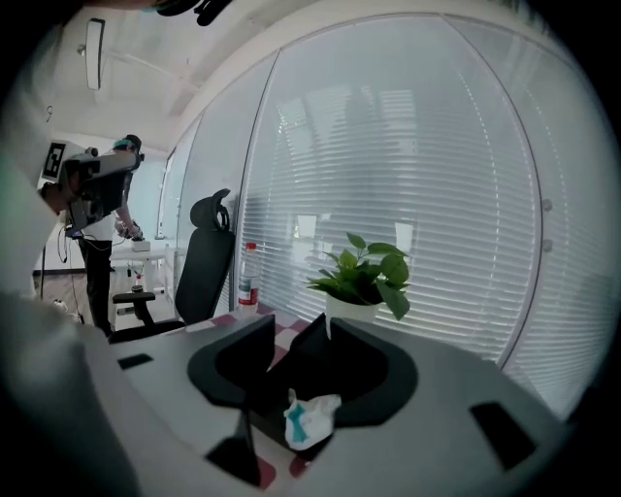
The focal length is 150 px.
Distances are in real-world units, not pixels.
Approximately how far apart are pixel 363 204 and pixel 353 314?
31.0cm

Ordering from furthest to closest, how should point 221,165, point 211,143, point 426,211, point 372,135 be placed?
point 211,143 → point 221,165 → point 372,135 → point 426,211

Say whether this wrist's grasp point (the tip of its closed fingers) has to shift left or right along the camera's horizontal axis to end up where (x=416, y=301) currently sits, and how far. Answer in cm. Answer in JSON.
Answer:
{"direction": "right", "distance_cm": 30.9}

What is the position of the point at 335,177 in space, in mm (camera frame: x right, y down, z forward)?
(100, -228, 439)

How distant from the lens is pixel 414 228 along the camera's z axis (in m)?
0.330

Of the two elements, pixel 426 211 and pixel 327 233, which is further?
pixel 327 233

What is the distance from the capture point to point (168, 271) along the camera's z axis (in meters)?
0.765

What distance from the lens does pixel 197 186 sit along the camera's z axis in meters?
0.966

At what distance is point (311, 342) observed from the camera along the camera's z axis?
0.256m

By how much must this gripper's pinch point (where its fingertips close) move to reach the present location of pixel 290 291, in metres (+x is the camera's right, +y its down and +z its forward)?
(-0.045, 0.113, 0.433)

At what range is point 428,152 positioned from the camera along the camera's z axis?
0.291m

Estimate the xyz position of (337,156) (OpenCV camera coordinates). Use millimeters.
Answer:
(109, -300, 431)

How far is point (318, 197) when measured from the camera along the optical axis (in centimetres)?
47.1

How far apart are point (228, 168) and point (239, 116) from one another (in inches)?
15.00

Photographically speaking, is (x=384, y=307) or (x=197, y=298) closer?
(x=384, y=307)

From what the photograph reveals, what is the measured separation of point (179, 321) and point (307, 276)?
971 millimetres

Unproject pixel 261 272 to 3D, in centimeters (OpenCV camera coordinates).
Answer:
(-18.6, 10.7, 61.9)

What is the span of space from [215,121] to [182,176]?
72.4 centimetres

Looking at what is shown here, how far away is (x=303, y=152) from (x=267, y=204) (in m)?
0.250

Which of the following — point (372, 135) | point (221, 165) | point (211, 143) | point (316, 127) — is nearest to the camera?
point (372, 135)

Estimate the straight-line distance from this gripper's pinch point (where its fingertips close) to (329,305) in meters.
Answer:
0.164

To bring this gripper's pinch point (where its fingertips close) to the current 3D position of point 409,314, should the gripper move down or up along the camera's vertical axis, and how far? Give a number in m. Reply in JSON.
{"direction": "down", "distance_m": 0.132}

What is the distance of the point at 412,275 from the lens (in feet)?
1.093

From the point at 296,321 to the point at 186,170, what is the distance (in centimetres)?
172.3

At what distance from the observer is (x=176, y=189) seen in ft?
4.437

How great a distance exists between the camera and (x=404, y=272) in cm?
22.4

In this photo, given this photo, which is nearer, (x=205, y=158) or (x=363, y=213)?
(x=363, y=213)
